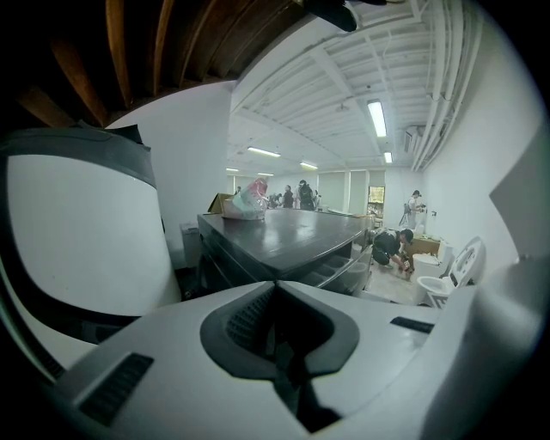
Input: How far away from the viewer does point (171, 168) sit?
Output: 112.4 cm
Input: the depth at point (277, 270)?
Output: 15.0 cm
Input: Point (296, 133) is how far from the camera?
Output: 306.9 cm
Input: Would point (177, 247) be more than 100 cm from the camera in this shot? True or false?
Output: True
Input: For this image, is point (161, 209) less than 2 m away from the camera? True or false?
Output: True
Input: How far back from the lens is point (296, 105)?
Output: 191.4 cm
